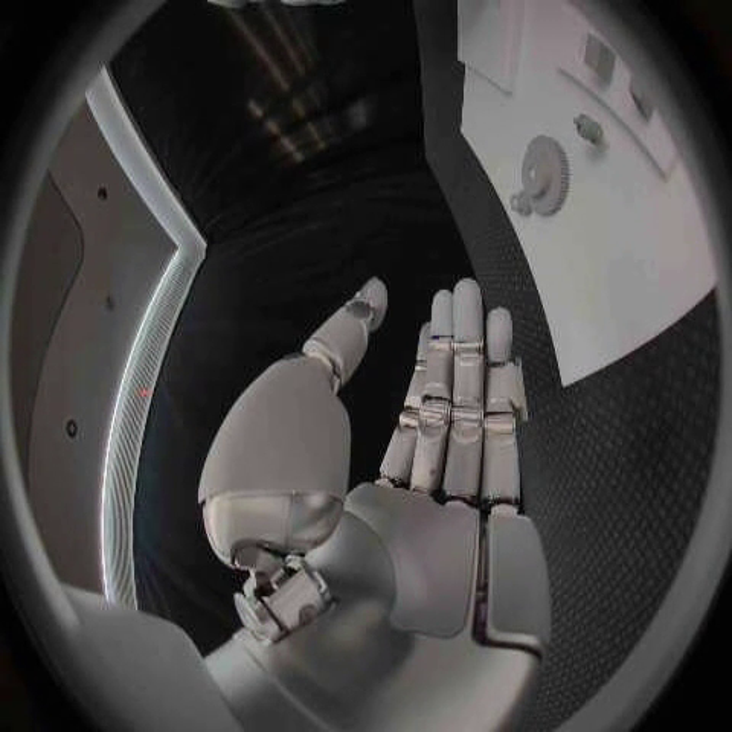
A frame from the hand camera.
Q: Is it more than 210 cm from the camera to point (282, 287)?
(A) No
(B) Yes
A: (A)
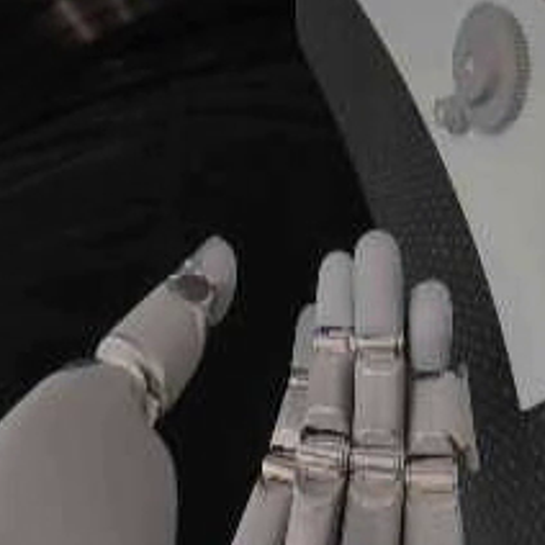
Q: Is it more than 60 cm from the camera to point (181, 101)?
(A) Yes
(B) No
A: (A)
